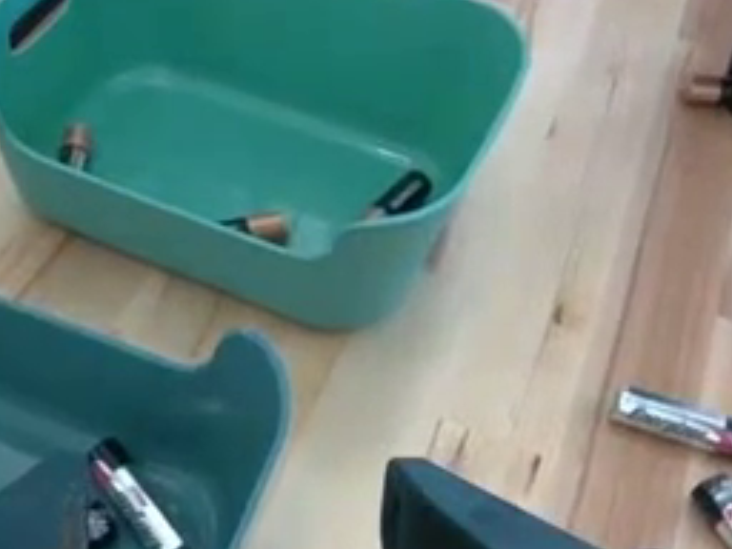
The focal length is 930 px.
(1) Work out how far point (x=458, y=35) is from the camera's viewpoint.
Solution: 0.411m
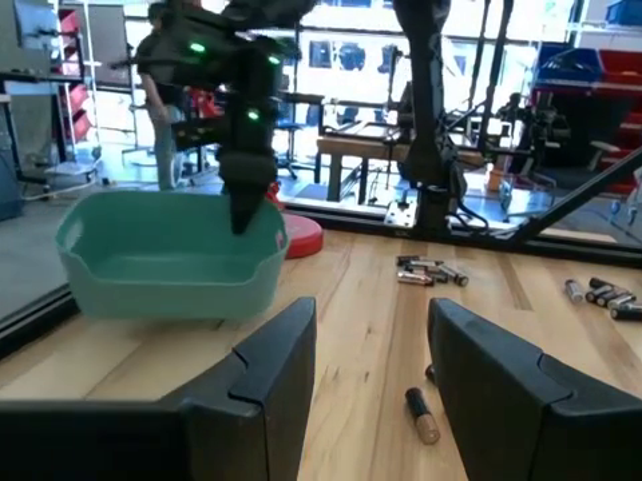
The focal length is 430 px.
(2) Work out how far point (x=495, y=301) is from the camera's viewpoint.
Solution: 0.494m
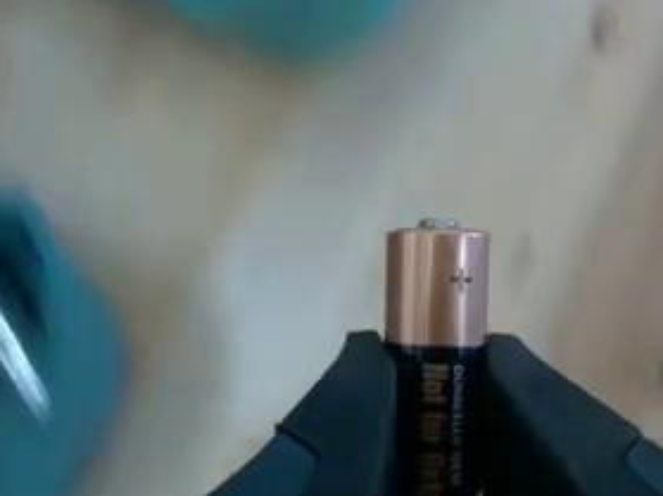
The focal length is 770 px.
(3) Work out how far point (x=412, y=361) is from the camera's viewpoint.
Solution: 0.091m
